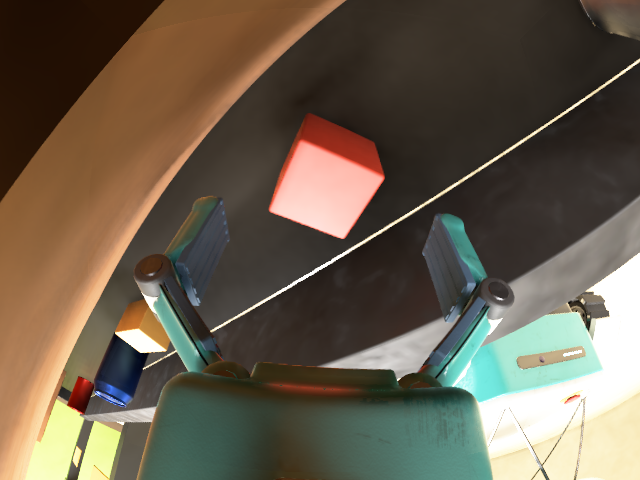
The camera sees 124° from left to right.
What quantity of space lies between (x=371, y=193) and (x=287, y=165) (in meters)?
0.048

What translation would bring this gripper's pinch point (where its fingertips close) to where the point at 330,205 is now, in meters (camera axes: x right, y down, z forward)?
(0.002, -0.012, 0.030)

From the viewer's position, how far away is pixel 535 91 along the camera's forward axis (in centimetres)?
15.1

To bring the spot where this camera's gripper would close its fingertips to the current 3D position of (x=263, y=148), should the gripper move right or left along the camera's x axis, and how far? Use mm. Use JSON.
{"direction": "left", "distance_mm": 43}

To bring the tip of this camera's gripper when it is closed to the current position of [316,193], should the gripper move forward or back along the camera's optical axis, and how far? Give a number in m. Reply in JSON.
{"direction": "forward", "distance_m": 0.025}

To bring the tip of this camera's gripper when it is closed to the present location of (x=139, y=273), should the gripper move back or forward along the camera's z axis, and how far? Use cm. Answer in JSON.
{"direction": "back", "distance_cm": 4.8}

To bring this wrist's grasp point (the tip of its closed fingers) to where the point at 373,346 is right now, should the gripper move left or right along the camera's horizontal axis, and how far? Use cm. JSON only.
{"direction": "right", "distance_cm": 2.9}

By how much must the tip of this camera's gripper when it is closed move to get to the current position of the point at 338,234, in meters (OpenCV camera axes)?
(0.007, 0.004, 0.044)

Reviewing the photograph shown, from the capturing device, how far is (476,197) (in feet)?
0.604

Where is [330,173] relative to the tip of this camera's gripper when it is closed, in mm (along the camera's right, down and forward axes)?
(2, -28, 17)

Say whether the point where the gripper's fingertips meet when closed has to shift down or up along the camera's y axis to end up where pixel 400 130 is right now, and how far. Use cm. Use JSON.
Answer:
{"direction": "up", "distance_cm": 6.6}

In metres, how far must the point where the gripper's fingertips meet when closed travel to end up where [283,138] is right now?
0.088

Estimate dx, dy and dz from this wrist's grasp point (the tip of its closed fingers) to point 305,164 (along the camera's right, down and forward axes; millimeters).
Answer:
(-12, -32, 14)

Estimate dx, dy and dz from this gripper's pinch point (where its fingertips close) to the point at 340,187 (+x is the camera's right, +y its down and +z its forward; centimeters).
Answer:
(0.7, -2.1, 2.2)

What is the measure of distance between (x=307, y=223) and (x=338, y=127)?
65 millimetres

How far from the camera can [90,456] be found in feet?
5.852

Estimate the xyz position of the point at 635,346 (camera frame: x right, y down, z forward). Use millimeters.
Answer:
(1530, 516, 771)

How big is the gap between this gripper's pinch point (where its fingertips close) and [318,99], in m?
0.090

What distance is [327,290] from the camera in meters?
0.244

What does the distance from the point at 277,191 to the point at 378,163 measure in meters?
0.059
